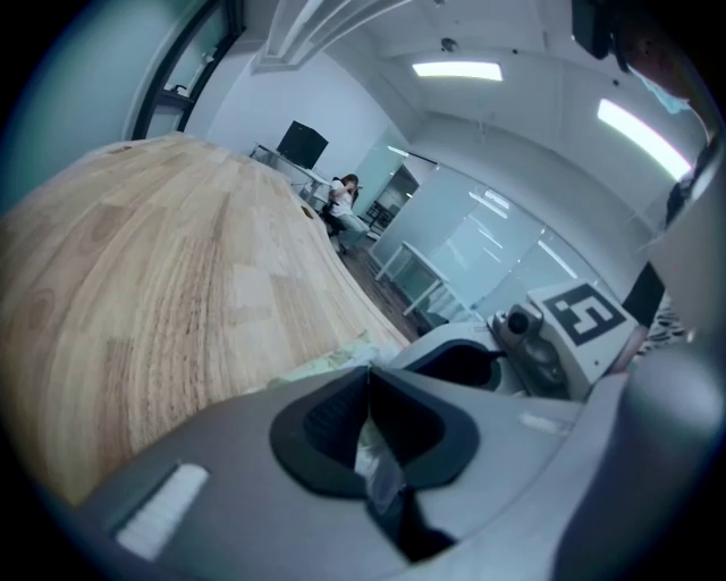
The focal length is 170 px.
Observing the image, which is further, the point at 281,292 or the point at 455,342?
the point at 281,292

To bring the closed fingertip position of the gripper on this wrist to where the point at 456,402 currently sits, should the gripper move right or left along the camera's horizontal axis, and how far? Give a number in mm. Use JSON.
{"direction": "right", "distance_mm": 28}

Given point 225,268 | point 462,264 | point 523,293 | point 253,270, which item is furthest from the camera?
point 462,264

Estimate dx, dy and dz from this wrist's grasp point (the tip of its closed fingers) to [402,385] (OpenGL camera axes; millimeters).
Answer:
(12, 0, 28)

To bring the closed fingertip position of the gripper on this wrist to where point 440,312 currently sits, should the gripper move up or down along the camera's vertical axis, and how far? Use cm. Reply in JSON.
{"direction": "down", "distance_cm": 33.0}

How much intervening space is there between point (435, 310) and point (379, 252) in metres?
1.902

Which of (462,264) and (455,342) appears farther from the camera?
(462,264)

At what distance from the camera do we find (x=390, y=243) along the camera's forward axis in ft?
11.535

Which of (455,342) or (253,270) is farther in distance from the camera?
(253,270)

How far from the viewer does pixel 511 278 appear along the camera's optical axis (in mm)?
2079

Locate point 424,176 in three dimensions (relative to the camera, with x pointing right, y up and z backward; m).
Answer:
(1.370, 2.456, -3.423)

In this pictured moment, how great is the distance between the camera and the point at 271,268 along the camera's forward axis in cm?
26.3

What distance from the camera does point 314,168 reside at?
2817 millimetres

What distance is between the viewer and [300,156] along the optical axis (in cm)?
191.2

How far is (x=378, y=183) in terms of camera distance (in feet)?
12.465

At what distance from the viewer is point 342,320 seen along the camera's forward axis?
0.278 meters

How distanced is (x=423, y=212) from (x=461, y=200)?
0.746 meters

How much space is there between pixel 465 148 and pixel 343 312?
4.191 metres

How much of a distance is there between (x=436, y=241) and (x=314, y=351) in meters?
3.151

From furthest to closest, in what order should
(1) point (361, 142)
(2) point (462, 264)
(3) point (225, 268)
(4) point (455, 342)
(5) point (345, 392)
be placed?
(1) point (361, 142) → (2) point (462, 264) → (3) point (225, 268) → (4) point (455, 342) → (5) point (345, 392)

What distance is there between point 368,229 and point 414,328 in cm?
156.3

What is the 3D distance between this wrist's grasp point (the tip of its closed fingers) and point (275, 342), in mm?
127

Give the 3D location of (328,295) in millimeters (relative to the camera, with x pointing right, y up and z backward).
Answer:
(-66, -21, -308)

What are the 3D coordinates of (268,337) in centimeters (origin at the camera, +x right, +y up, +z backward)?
(-10.8, -6.0, -17.2)

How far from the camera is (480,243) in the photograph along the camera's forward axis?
2.430m

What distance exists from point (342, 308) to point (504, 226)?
310.4 cm

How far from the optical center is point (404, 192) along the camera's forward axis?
3.750 meters
